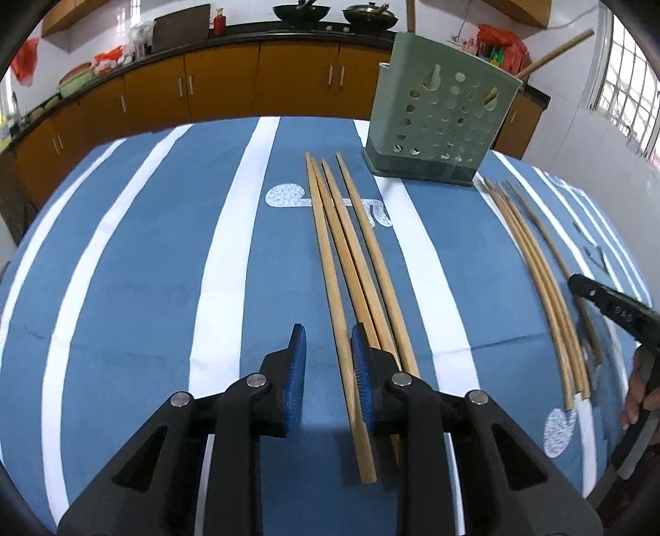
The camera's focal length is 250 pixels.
Q: Give the depth of the surface at (258,109) relative to the camera.
Options: 109.8 centimetres | 233.1 centimetres | 494.9 centimetres
A: 109.8 centimetres
Q: Which is farther away in this picture, the surface at (533,258) or the surface at (369,65)?
Options: the surface at (533,258) | the surface at (369,65)
A: the surface at (369,65)
Q: Does the surface at (421,146) sit beyond the 30 centimetres mark from the camera?
Options: No | Yes
A: No
Q: Can you tell if the surface at (477,299) is closer to the camera than the surface at (489,261)?
Options: No | Yes
A: Yes
